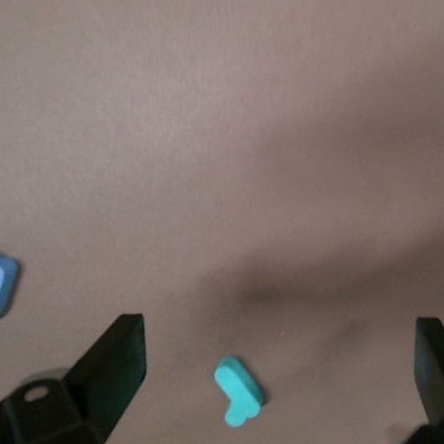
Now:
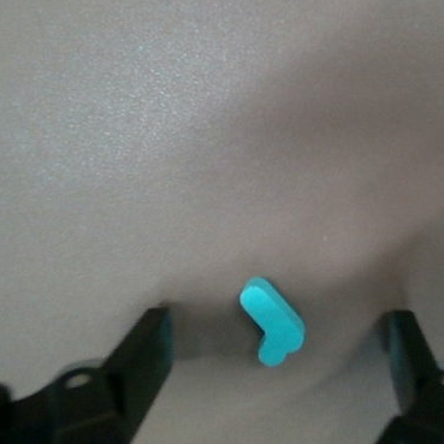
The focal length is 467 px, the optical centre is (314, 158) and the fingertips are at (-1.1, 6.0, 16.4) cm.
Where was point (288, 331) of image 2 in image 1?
[249, 403]
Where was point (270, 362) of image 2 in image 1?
[233, 423]
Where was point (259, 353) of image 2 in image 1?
[226, 415]
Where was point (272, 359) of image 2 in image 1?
[235, 421]
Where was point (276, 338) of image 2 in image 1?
[239, 407]
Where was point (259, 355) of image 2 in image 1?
[225, 417]
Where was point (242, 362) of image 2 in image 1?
[213, 420]
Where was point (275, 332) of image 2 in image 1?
[239, 402]
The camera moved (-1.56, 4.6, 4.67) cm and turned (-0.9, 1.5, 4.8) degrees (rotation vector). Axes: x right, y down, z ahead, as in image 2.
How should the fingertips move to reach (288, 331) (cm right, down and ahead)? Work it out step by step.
Same point in image 1: (249, 403)
Lens distortion: small
Corrected for the turn = (249, 403) rotated by (0.9, -1.5, -4.8) degrees = (257, 400)
Shift in y = 400 - 331 = 69 px
Pixels from centre = 400 - 158 = 242 px
Depth = (focal length * move down - pixels from centre * move ahead) / shift = (467 * 4.6 - 242 * 4.67) / 69 = (2148.2 - 1130.14) / 69 = 1018.06 / 69 = 14.8 cm
Right of the camera = (x - centre x) * depth / focal length = (288 - 314) * 14.8 / 467 = -0.8 cm
Down from the camera = (y - centre y) * depth / focal length = (331 - 158) * 14.8 / 467 = 5.5 cm
From the fingertips = (right, down, depth) - fingertips = (-0.8, 5.5, 14.8) - (-1.1, 6.0, 16.4) = (0.3, -0.5, -1.6) cm
Between the fingers? yes
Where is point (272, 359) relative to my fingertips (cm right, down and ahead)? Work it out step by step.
Same point in image 1: (235, 421)
Lens distortion: small
Corrected for the turn = (235, 421) rotated by (0.9, -1.5, -4.8) degrees = (245, 419)
Shift in y = 419 - 359 = 60 px
Pixels from centre = 419 - 158 = 261 px
Depth = (focal length * move down - pixels from centre * move ahead) / shift = (467 * 4.6 - 261 * 4.67) / 60 = (2148.2 - 1218.87) / 60 = 929.33 / 60 = 15.5 cm
Right of the camera = (x - centre x) * depth / focal length = (272 - 314) * 15.5 / 467 = -1.4 cm
Down from the camera = (y - centre y) * depth / focal length = (359 - 158) * 15.5 / 467 = 6.7 cm
From the fingertips = (right, down, depth) - fingertips = (-1.4, 6.7, 15.5) - (-1.1, 6.0, 16.4) = (-0.3, 0.7, -0.9) cm
Between the fingers? yes
